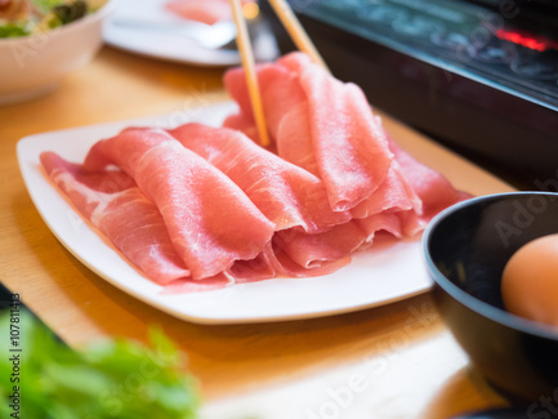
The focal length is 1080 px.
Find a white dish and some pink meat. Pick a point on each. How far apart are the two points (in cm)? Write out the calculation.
White dish: pixel (237, 299), depth ≈ 51.1 cm
Pink meat: pixel (188, 199), depth ≈ 54.3 cm
Offset in the image plane ≈ 5.5 cm
Depth offset = 54.3 - 51.1 = 3.2 cm
Distance = sqrt(offset in the image plane^2 + depth offset^2) = sqrt(5.5^2 + 3.2^2) = 6.4 cm
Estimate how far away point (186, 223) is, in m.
0.532
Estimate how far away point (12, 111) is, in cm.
71.8
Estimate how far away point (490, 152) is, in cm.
62.8
